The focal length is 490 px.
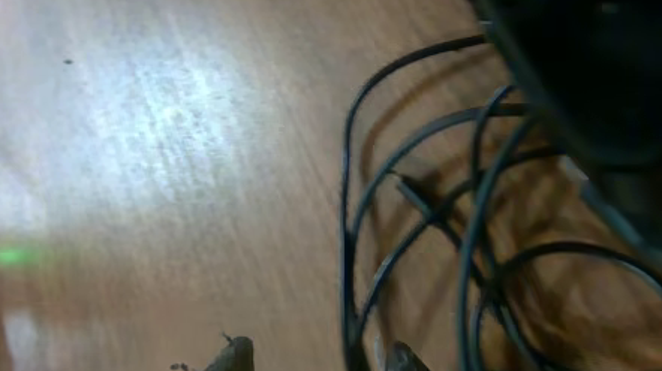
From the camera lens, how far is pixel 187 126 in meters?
0.23

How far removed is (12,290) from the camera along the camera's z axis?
0.905ft

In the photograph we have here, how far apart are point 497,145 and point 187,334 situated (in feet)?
0.50

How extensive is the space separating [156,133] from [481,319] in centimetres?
17.6

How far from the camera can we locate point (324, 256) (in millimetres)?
190

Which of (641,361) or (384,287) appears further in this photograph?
(384,287)

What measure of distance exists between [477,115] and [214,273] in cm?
12.7

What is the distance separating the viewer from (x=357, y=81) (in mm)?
198

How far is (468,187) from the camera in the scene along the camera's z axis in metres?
0.17

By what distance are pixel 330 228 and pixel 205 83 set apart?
3.93 inches

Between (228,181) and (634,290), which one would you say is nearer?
(634,290)

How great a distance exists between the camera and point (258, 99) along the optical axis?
0.22m

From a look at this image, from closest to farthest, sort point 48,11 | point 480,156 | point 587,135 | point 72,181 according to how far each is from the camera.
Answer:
point 587,135, point 480,156, point 72,181, point 48,11

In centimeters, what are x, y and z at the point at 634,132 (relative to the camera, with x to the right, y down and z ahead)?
(3.5, -0.6, 5.7)

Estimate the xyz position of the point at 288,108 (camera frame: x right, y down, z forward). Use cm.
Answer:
(-1.8, -3.3, 21.0)

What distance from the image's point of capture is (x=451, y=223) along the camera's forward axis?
0.558ft

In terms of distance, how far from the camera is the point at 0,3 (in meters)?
0.34

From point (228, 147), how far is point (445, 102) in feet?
0.33

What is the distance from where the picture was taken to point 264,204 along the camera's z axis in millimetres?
207

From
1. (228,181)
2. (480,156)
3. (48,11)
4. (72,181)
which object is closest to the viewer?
(480,156)

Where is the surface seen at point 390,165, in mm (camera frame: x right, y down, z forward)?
(22, -8, 183)

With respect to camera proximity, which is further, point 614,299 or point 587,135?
point 614,299

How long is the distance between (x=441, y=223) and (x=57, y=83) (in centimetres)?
24.8
